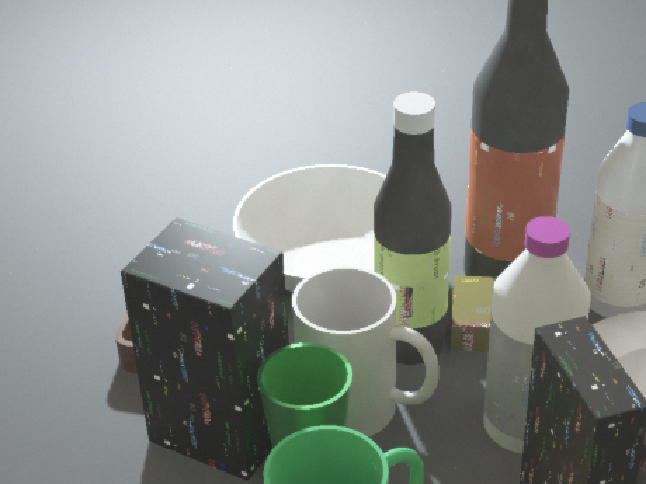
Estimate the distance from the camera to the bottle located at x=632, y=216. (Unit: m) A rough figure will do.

1.03

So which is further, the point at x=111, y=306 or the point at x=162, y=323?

point at x=111, y=306

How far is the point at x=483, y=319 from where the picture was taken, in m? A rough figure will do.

1.06

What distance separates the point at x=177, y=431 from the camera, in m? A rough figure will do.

0.97

